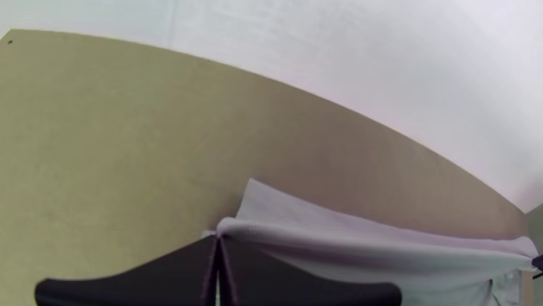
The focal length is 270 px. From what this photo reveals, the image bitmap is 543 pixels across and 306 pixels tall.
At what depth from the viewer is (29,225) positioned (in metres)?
0.121

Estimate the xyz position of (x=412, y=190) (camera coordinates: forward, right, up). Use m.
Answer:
(0.286, 0.169, -0.041)

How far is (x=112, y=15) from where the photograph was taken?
0.721 ft

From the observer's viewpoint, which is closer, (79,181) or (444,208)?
(79,181)

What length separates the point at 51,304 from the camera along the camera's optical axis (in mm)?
28

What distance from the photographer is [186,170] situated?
0.191 m

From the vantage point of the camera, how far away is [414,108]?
33.0cm

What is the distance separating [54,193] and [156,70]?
5.69 inches

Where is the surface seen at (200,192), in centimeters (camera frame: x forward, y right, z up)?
(18.7, -5.0, -2.8)

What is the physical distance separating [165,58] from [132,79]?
43 mm

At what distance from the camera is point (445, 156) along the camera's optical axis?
375 mm

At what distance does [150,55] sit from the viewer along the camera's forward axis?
9.29 inches

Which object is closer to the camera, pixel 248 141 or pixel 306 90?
pixel 248 141

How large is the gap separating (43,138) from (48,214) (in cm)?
6.5

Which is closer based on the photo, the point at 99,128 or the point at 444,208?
the point at 99,128

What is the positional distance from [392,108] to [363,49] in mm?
101

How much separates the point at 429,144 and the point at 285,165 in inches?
10.67

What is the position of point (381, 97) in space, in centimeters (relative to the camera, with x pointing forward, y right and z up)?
(32.0, 14.2, 7.0)

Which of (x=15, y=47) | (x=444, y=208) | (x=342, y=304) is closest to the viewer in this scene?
(x=342, y=304)

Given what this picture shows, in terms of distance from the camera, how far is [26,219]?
12.2 cm

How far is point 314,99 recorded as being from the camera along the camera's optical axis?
29.1 cm

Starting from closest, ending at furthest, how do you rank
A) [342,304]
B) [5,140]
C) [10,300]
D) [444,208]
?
[342,304] < [10,300] < [5,140] < [444,208]

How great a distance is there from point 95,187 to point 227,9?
0.198 m
